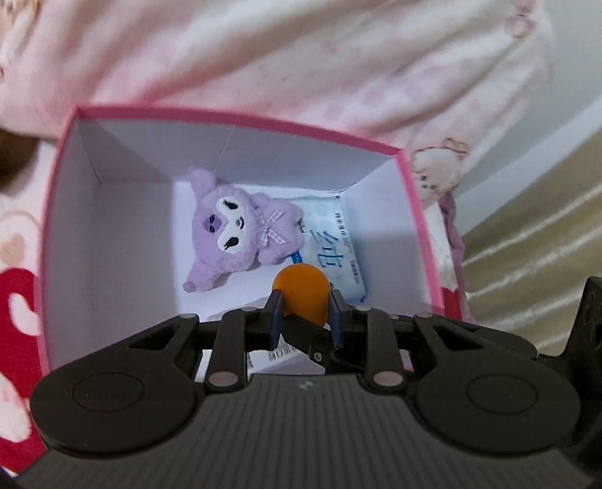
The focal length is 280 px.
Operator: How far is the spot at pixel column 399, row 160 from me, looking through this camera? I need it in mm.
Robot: 259 mm or so.
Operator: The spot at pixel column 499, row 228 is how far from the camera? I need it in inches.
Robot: 22.2 in.
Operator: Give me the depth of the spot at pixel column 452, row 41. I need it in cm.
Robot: Close to 18.3 cm.
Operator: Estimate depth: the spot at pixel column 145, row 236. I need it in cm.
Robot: 21.9 cm, roughly.
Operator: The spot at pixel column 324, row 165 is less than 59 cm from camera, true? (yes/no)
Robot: Yes
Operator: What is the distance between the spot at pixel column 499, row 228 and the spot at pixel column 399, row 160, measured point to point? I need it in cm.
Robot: Roughly 48.9 cm in a straight line.
